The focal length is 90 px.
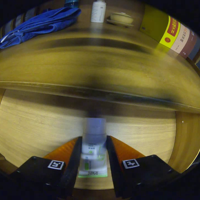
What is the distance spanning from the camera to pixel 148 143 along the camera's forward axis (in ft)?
0.49

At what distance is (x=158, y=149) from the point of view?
5.88 inches

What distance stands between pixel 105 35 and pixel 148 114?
18.8 centimetres

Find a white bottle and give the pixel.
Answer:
[98,11]

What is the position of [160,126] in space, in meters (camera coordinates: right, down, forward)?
(0.135, 0.064, 0.161)

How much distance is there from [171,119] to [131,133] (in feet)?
0.40

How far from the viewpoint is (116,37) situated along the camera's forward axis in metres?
0.13

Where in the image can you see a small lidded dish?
(121, 19)

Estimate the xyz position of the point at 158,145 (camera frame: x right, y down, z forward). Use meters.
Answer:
(0.138, 0.117, 0.152)

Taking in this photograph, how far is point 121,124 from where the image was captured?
14.7 centimetres

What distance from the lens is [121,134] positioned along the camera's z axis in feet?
0.47

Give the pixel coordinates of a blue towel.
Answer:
(40, 25)

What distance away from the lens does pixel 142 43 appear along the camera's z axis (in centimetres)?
13.7

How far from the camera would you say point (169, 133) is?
0.16 meters

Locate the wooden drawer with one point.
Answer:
[33, 125]

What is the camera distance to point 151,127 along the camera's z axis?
157 millimetres

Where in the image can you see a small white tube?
(93, 150)
